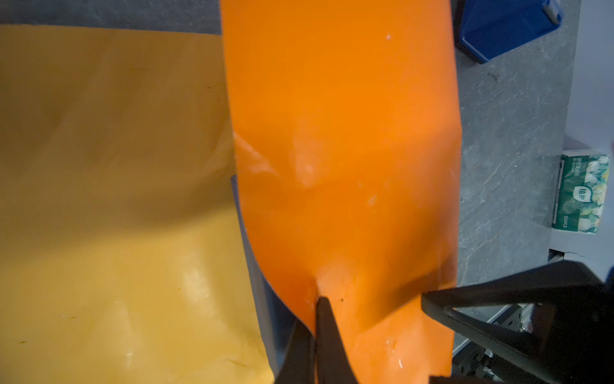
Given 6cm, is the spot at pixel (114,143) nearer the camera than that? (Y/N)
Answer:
N
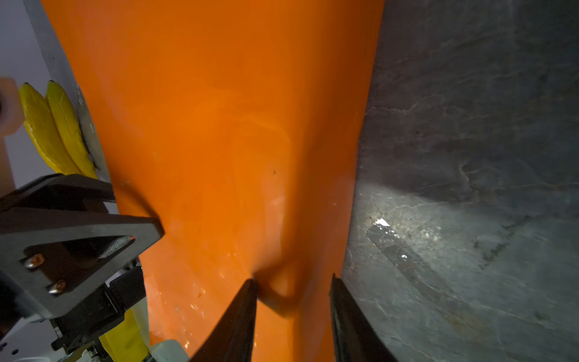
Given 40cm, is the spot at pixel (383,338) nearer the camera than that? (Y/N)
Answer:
Y
